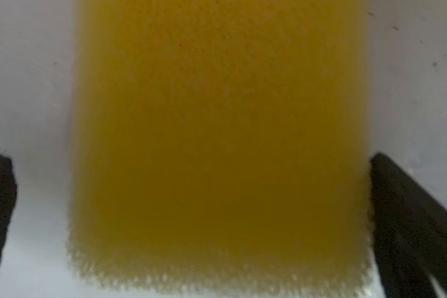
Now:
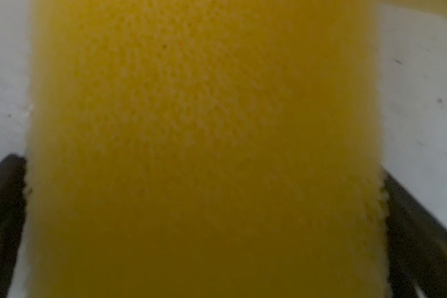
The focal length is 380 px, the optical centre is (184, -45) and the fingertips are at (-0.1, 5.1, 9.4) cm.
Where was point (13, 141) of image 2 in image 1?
[59, 87]
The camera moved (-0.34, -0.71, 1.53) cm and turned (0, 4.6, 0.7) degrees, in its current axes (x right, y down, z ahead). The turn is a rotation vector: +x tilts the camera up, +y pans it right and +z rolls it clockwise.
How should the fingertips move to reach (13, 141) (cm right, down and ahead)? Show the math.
Match in image 1: (59, 87)
Lens distortion: small
Corrected for the turn = (59, 87) rotated by (0, -4.6, -0.7) degrees = (26, 93)
Shift in y = 93 - 141 = -48 px
Pixels from centre = 93 - (-45) = 138 px
Depth = (focal length × move down - pixels from centre × move ahead) / shift = (380 × (-0.71) - 138 × 1.53) / (-48) = (-269.8 - 211.14) / (-48) = -480.94 / (-48) = 10.0 cm
Right of the camera ≈ -4.5 cm
Down from the camera ≈ 4.6 cm
From the fingertips = (right, down, depth) - fingertips = (-4.5, 4.6, 10.0) - (-0.1, 5.1, 9.4) = (-4.4, -0.5, 0.6) cm
Between the fingers? maybe
